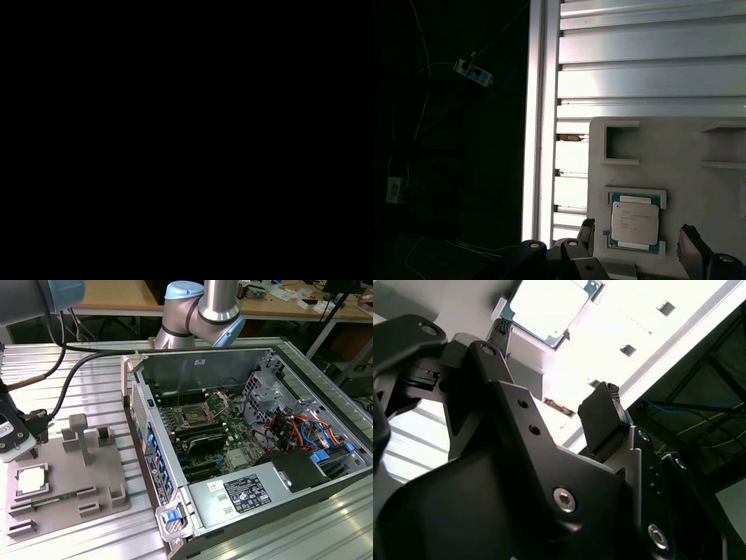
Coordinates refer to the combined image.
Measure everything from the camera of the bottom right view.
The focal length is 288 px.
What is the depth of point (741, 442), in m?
1.343
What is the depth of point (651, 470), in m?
0.105
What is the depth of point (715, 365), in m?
1.020
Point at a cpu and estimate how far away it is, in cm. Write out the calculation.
Position in the image: (550, 296)
Endpoints: (522, 280), (575, 316)
Size in pixels = sqrt((575 - 522)**2 + (316 - 280)**2) = 64 px
Physical size ~ 4.3 cm
Distance = focal length * physical size / size in pixels = 288 * 4.3 / 64 = 19.3 cm
